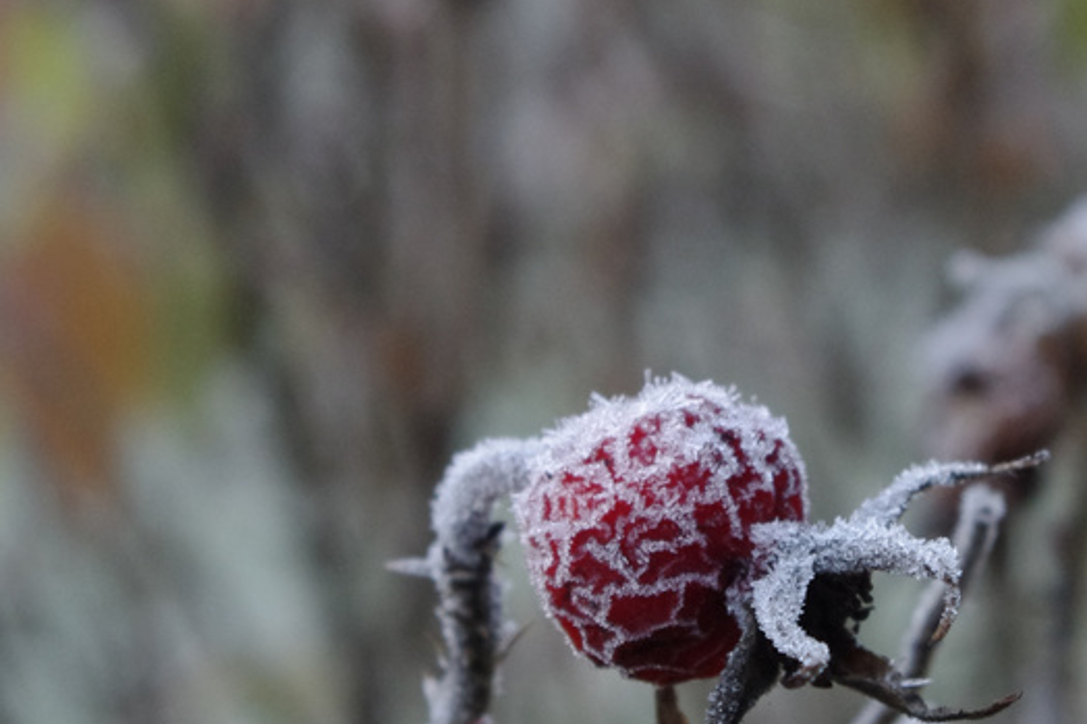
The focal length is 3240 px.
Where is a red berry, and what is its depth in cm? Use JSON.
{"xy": [656, 523], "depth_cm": 22.9}
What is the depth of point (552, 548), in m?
0.229
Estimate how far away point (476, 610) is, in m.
0.230
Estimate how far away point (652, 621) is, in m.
0.230
